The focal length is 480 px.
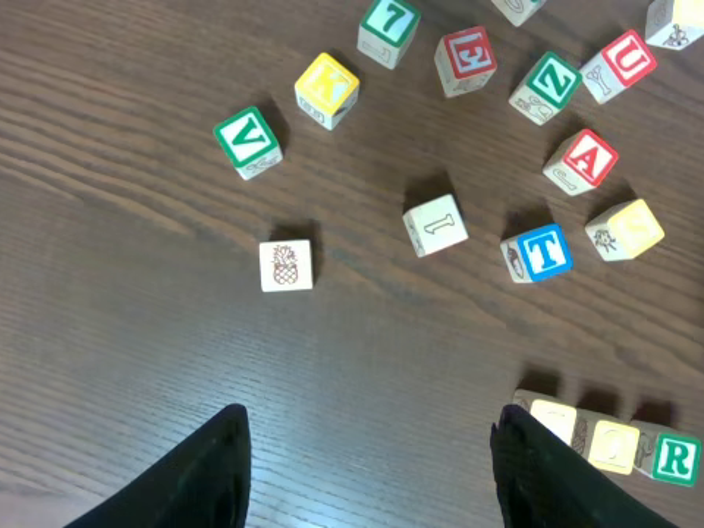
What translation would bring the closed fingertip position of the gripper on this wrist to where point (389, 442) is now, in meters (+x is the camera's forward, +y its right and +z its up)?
(0.223, 0.023, -0.086)

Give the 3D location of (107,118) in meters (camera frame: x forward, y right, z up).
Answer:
(0.320, -0.162, 0.097)

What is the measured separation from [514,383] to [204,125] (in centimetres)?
27.4

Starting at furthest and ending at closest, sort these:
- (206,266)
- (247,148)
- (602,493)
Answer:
(206,266) > (247,148) > (602,493)

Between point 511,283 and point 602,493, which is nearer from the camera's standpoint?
point 602,493

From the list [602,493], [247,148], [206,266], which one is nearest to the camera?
[602,493]

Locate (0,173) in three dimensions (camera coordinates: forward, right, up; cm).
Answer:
(31.5, -22.8, 5.9)

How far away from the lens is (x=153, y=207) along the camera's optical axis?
0.319 metres

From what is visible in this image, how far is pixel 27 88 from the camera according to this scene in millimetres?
319

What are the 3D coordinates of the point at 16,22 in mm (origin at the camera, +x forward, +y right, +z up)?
(321, -222, 160)

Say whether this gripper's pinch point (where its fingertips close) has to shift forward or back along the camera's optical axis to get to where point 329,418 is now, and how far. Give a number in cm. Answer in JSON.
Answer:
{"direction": "forward", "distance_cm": 22.2}

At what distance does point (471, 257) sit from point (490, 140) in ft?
0.275

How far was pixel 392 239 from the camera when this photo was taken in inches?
12.78

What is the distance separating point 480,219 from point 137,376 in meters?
0.251

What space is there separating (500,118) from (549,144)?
0.039 m

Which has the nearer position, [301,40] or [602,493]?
[602,493]

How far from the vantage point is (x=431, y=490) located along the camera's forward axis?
31.8 centimetres

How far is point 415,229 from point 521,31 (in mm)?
172

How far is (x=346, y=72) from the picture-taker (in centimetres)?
29.7

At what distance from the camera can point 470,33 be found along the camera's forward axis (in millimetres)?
302

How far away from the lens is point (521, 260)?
301mm

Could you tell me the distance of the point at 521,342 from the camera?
0.325 meters

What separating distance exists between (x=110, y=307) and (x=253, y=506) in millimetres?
160

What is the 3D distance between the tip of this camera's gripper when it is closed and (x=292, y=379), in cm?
23.0

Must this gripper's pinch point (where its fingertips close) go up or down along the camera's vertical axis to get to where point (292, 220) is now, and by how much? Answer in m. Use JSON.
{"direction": "up", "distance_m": 0.063}

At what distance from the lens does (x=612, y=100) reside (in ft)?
1.105
